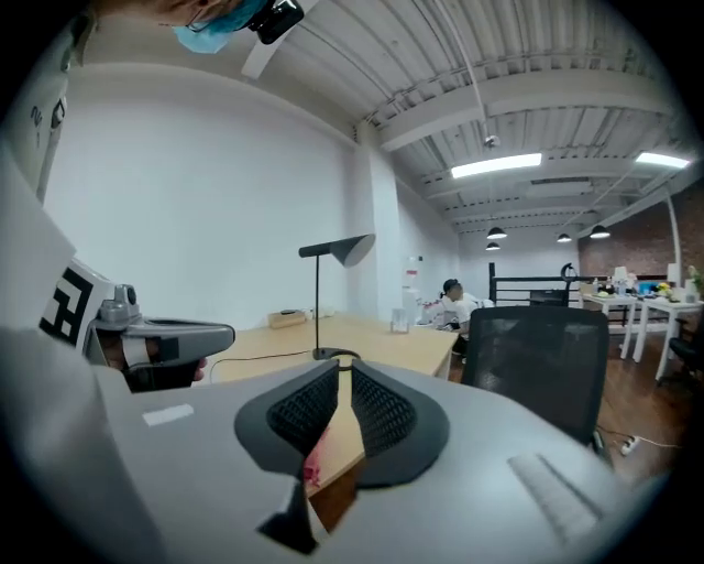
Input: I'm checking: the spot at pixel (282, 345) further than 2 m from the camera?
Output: no
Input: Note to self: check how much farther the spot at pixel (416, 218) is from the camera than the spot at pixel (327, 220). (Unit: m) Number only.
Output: 1.42
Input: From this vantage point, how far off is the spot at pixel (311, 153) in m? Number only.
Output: 1.32
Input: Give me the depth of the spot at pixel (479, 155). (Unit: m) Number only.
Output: 1.89
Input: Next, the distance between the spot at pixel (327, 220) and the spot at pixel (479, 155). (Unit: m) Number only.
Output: 2.72
